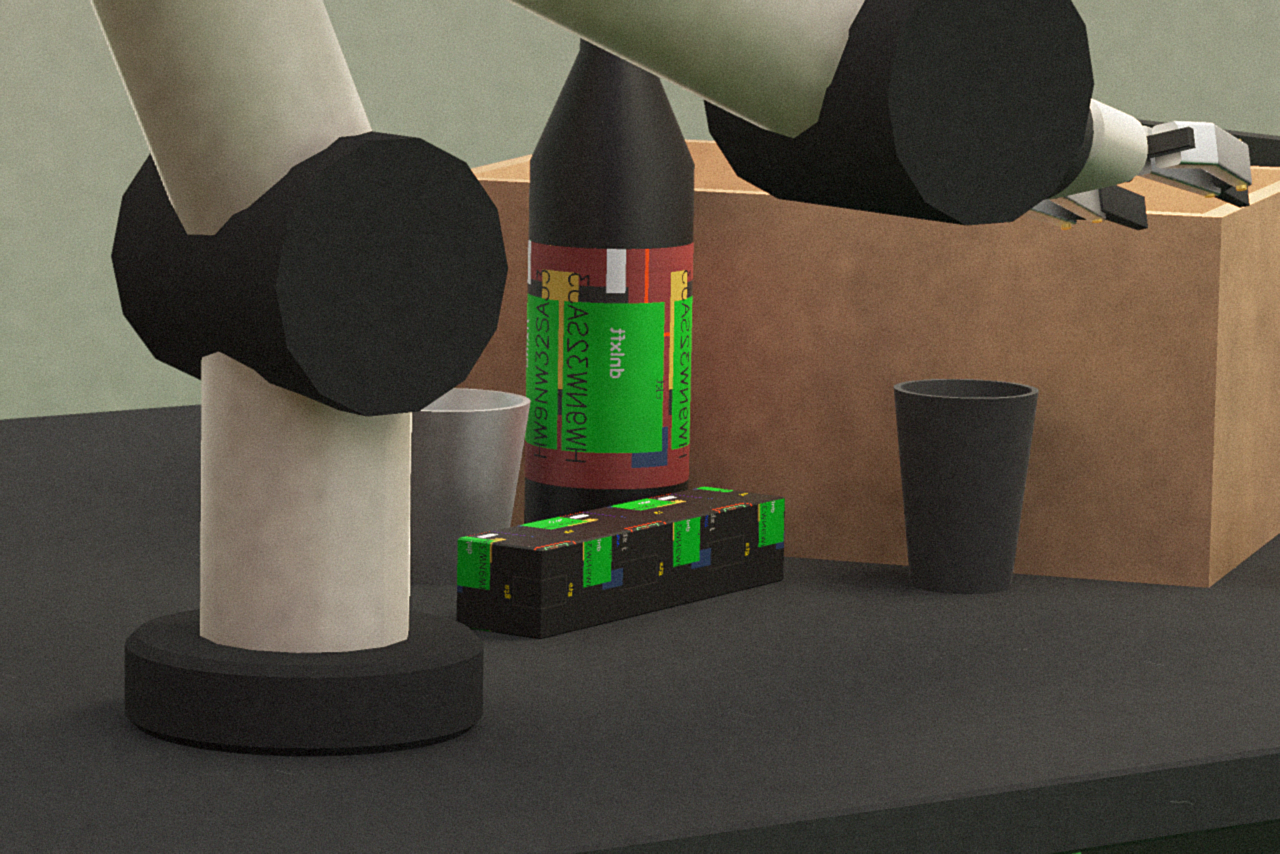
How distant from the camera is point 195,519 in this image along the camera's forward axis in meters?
2.427

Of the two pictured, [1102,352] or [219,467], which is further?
[1102,352]

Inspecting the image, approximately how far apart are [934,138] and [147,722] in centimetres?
37.4

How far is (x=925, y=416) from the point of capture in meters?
2.248

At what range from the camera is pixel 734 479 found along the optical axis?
92.75 inches

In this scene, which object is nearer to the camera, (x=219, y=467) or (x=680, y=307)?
(x=219, y=467)

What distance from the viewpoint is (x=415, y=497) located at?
2.252 m

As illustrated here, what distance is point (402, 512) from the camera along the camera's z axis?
192.9 centimetres

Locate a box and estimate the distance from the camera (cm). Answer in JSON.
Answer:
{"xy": [619, 561], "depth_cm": 217.6}

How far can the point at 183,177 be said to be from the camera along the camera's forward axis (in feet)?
6.176

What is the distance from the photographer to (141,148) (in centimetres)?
596.3

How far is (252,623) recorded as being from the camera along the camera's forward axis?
191.1 cm

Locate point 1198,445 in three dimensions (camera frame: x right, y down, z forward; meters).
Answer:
(0.254, 0.008, 2.283)

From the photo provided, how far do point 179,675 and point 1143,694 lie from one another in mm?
405

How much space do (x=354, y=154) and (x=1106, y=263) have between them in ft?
1.732

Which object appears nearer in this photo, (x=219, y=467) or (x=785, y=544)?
(x=219, y=467)

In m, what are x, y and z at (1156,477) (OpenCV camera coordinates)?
(0.236, 0.023, 2.291)

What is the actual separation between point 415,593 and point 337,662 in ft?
1.138
